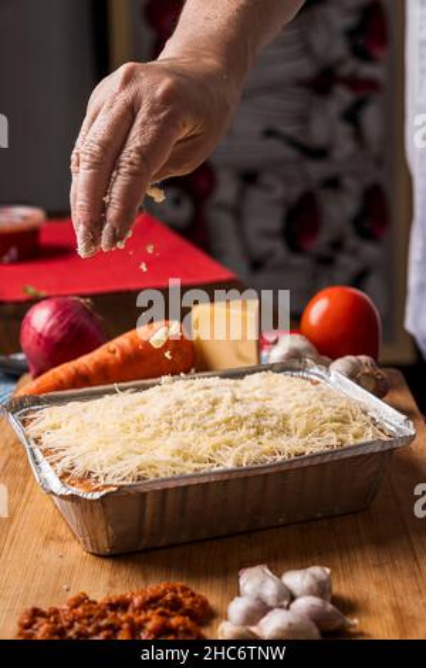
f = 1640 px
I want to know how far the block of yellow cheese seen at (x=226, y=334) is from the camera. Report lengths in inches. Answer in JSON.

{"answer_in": 48.2}

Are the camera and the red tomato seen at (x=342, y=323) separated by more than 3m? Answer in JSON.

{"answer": false}

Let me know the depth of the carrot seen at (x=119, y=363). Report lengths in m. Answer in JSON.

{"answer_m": 1.213}

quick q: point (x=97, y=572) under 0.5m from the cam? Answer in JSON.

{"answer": false}

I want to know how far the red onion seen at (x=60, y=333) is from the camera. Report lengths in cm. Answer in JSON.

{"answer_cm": 125.4}

